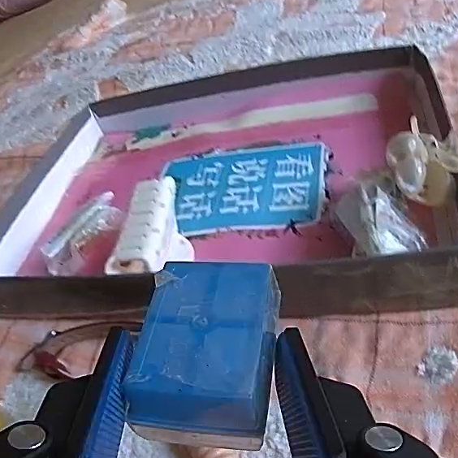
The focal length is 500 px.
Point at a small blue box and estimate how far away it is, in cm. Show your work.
Location: (196, 383)
Edge pixels: (135, 345), (273, 359)
Size in the image = √((273 − 135)² + (359 − 345)²) = 139 px
Real size ≈ 3.1 cm
Depth = focal length × real size ÷ size in the image = 500 × 3.1 ÷ 139 = 11.2 cm
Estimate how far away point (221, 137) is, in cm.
39.7
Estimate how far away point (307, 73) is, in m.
0.392
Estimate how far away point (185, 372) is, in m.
0.106
